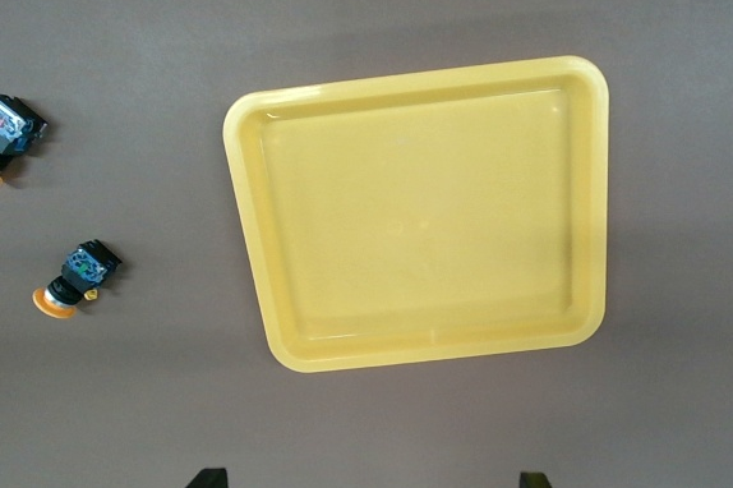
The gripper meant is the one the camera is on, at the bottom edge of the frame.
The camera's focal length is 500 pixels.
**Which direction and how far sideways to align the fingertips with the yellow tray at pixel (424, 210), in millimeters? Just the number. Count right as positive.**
+26

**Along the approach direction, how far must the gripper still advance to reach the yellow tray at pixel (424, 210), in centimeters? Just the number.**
32.7

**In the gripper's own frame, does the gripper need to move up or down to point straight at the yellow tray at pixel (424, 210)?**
up

